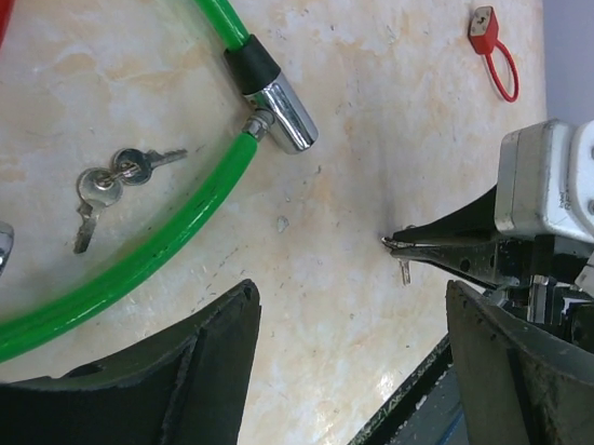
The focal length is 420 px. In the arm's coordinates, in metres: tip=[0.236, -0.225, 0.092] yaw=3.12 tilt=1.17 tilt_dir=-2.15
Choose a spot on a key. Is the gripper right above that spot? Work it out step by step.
Key: pixel (99, 190)
Going straight down, the gripper lands at: (220, 280)
Offset right in the picture ≈ -0.056 m
Offset up in the picture ≈ 0.037 m
Picture right, in the arm's axes = (cos(yaw), sin(yaw)) = (cos(3.12), sin(3.12)) = (-1.000, 0.022)
Picture up, in the arm's axes = (-sin(yaw), cos(yaw)) = (-0.022, -1.000)
Move = offset right × picture right + offset up × picture up = -0.056 × (-1.000, 0.022) + 0.037 × (-0.022, -1.000) = (0.055, -0.038) m
Target = tip + move = (0.236, -0.225) + (0.055, -0.038) = (0.291, -0.263) m
Length of the move = √(0.055² + (-0.038)²) = 0.067 m
Lined up (within 0.02 m)? 0.067 ≥ 0.02, so no
